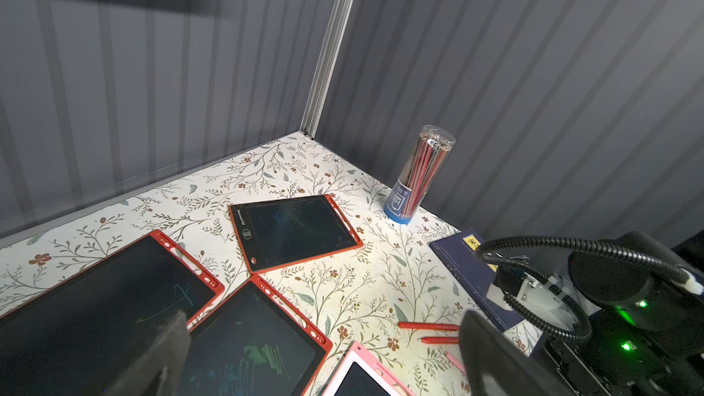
| gripper lateral delta to the pink tablet at pixel [364, 389] | 5.2 cm right |
| Hand cam up/down from the gripper's centerline for the pink tablet at pixel [364, 389] | Down |
| the pink tablet at pixel [364, 389] forward separation from fingertips along the tool axis | 12.1 cm |
